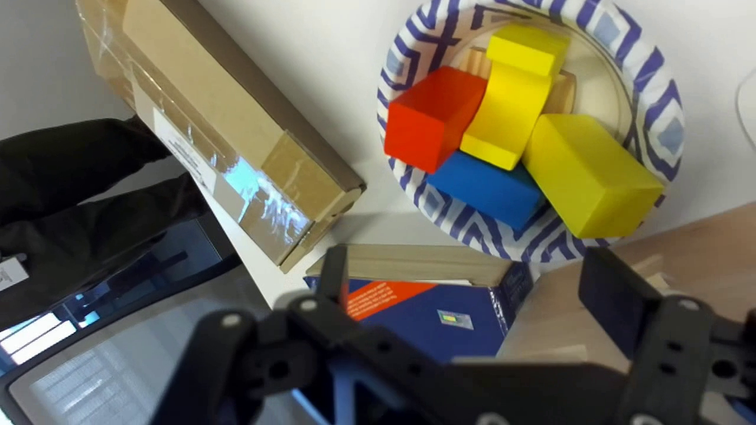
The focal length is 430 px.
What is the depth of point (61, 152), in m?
1.025
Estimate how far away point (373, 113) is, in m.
0.301
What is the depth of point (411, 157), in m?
0.211
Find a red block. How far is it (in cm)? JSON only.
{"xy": [432, 113], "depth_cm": 19.6}
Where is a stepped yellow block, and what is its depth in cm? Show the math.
Pixel: (526, 48)
Edge pixels: (491, 37), (564, 59)
Size in the image = sqrt((564 - 491)**2 + (59 - 37)**2) = 76 px
Physical size ~ 3.3 cm
Depth = focal length * physical size / size in the image = 430 * 3.3 / 76 = 18.7 cm
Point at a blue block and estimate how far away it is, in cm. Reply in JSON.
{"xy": [499, 192], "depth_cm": 22.8}
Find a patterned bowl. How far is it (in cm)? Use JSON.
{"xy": [644, 120], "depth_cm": 18.0}
